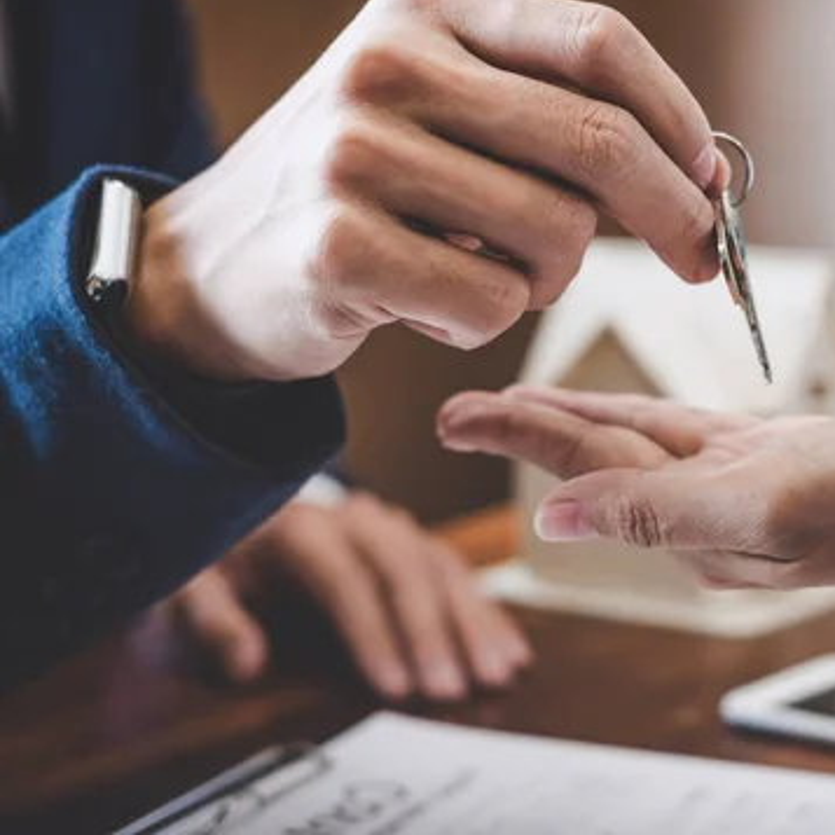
Need the farther of the white house model at pixel (707, 375) and the metal key at pixel (737, 249) from the camera.
=> The white house model
depth of the wristwatch at pixel (115, 246)
=> 0.628 meters
What's the distance between the metal key at pixel (737, 249) and the wristwatch at pixel (115, 246)?
=> 0.157 meters
Would you say pixel (426, 155) sits under 1 meter away from the camera? Yes or no?
=> Yes
I'd like the distance from the camera to pixel (155, 422).
=> 0.625 meters
What's the distance from my viewpoint to pixel (136, 197)?
=> 0.648 meters
